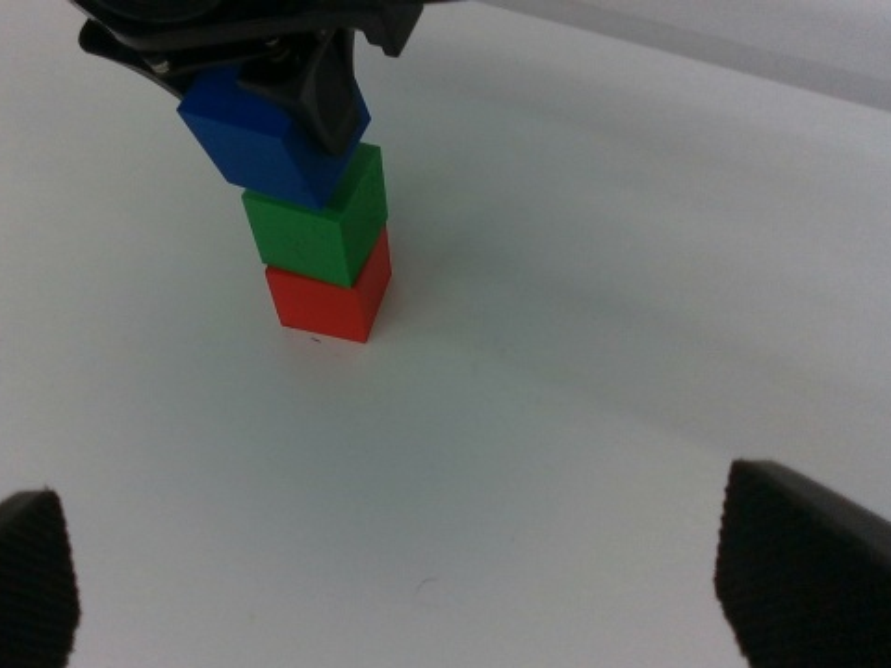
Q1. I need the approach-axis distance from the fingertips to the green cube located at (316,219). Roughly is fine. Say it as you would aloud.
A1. twenty-eight centimetres

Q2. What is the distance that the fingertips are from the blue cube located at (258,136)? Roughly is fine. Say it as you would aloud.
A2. twenty-three centimetres

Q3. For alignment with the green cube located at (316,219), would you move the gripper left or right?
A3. left

